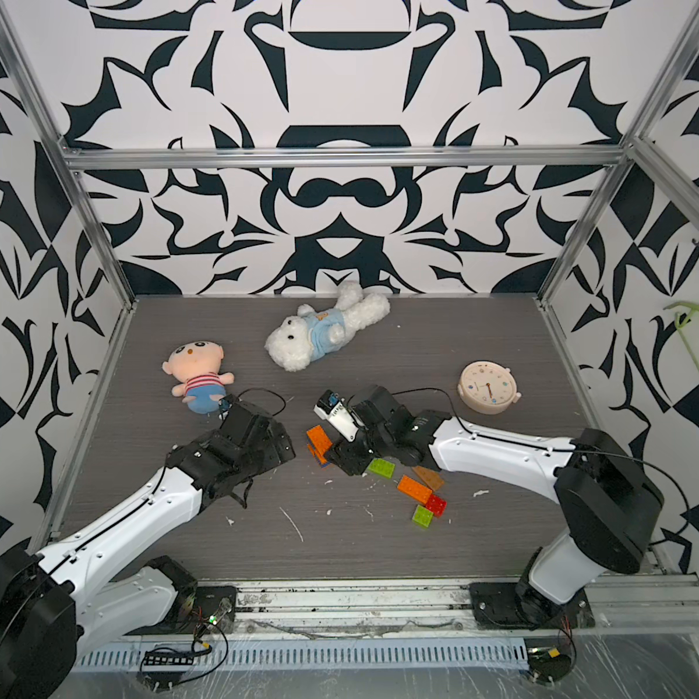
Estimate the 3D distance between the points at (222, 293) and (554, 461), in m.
0.954
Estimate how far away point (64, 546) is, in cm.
44.5
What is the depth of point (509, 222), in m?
1.099
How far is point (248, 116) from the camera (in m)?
0.904
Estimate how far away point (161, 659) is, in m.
0.734
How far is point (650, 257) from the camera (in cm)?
90.0
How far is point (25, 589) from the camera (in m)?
0.449
